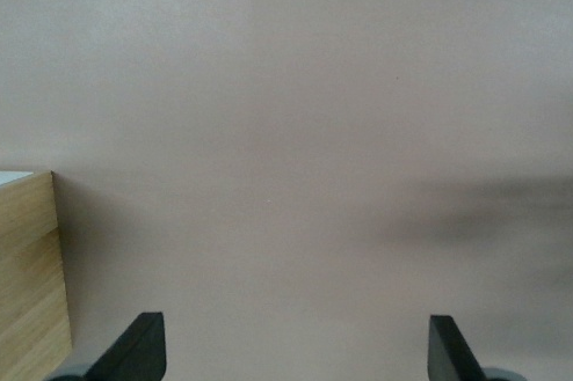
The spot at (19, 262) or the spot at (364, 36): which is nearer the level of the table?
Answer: The spot at (364, 36)
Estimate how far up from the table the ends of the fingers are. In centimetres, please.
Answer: 39.8 cm
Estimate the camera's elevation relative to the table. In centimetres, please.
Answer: 54.6 cm
